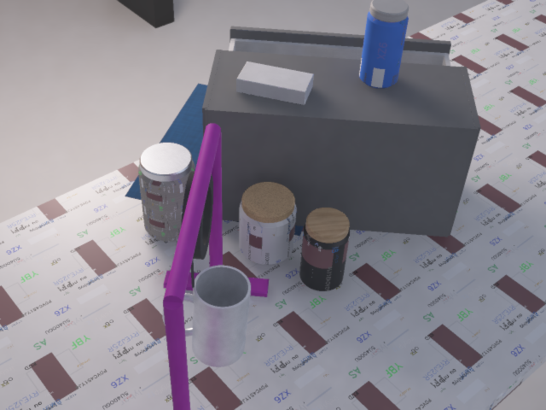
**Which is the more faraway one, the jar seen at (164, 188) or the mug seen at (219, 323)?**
the jar

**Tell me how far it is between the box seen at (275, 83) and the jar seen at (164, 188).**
roughly 9.1 inches

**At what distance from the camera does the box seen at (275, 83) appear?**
roughly 43.7 inches

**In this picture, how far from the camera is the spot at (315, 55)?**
roughly 51.4 inches

